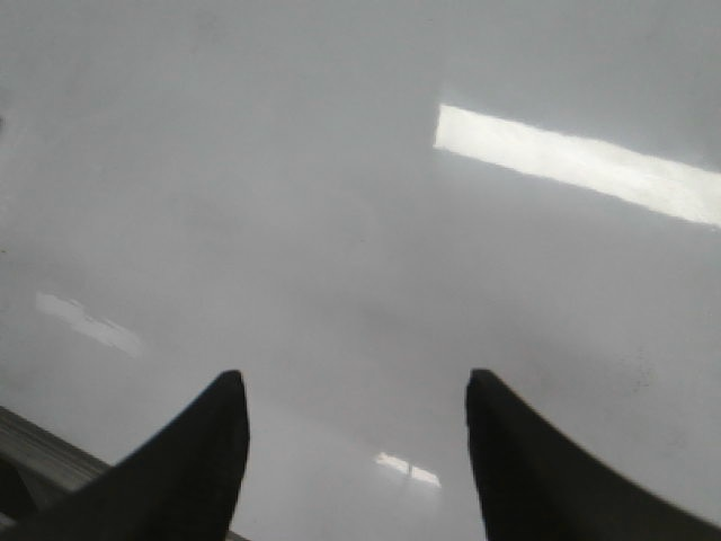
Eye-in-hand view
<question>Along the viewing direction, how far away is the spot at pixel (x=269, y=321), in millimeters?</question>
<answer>I'd say 263 millimeters.</answer>
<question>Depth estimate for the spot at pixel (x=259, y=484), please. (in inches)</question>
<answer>10.0 inches or so.</answer>
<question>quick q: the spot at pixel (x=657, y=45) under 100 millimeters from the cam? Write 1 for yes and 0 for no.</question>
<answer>0</answer>
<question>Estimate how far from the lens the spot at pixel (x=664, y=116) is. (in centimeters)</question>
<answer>Around 25.0 centimeters.</answer>
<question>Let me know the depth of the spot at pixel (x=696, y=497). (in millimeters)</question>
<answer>Depth: 228 millimeters.</answer>
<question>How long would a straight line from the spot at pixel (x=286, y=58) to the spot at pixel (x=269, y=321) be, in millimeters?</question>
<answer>Straight line: 133 millimeters.</answer>
